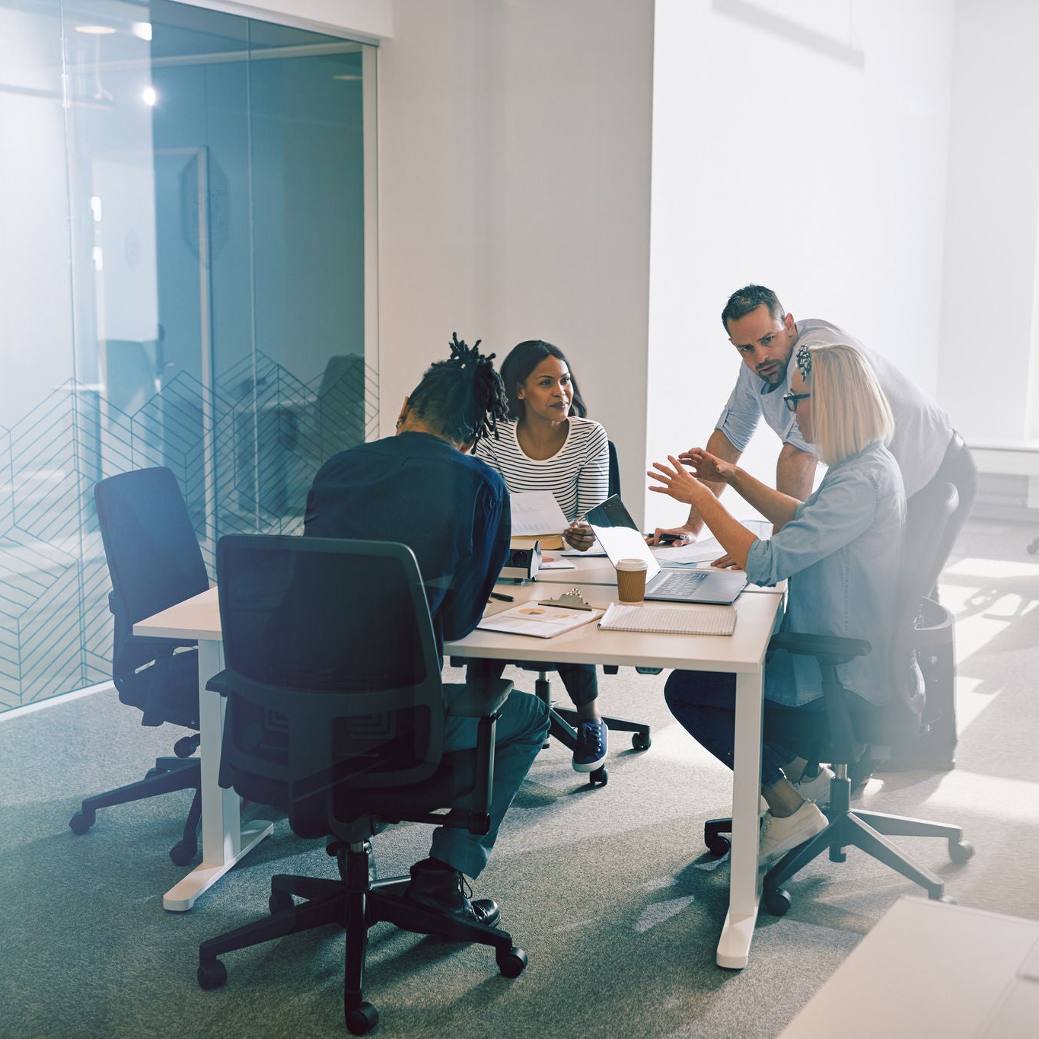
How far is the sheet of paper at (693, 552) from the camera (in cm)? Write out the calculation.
Opposite edges: (659, 561), (722, 546)
Actual size ≈ 17.9 cm
Size in pixels = √((722 − 659)² + (561 − 546)²) = 65 px
Focal length ≈ 1260 px
Distance = focal length × actual size ÷ size in pixels = 1260 × 17.9 ÷ 65 = 347.0 cm
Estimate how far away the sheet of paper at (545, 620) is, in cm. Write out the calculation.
Opposite edges: (477, 627), (599, 610)
Actual size ≈ 27.0 cm
Size in pixels = √((599 − 477)² + (627 − 610)²) = 123 px
Distance = focal length × actual size ÷ size in pixels = 1260 × 27.0 ÷ 123 = 276.6 cm
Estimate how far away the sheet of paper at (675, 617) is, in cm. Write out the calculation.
Opposite edges: (602, 617), (735, 621)
Actual size ≈ 29.3 cm
Size in pixels = √((735 − 602)² + (621 − 617)²) = 133 px
Distance = focal length × actual size ÷ size in pixels = 1260 × 29.3 ÷ 133 = 277.6 cm
